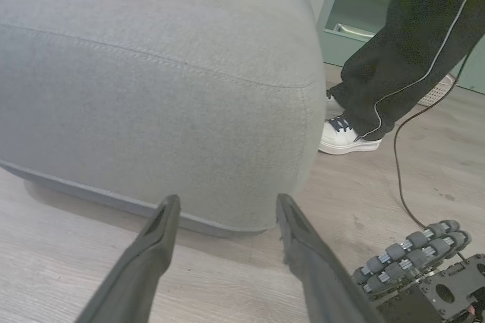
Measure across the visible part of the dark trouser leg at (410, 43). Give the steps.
Physical span ~ 19.5 cm
Edge pixels: (386, 19), (443, 76)
Span in pixels = sqrt((443 - 386)**2 + (76 - 19)**2) = 81 px
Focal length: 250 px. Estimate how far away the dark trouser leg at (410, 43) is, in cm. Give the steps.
Distance from the camera = focal length * physical span / span in pixels = 250 * 19.5 / 81 = 60.2 cm
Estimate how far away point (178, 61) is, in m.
0.251
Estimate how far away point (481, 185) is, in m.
0.808
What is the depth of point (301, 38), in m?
0.334
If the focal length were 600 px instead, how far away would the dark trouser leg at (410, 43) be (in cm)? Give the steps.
Distance from the camera = focal length * physical span / span in pixels = 600 * 19.5 / 81 = 144.4 cm
